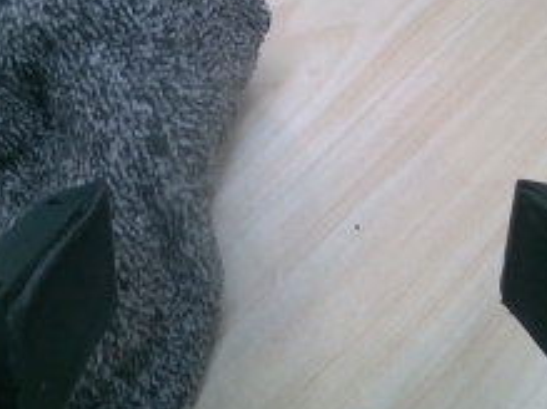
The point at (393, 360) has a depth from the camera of 155 millimetres.
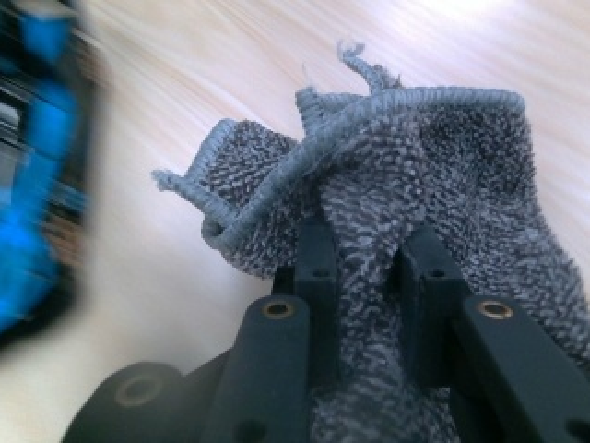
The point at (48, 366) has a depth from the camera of 129 millimetres.
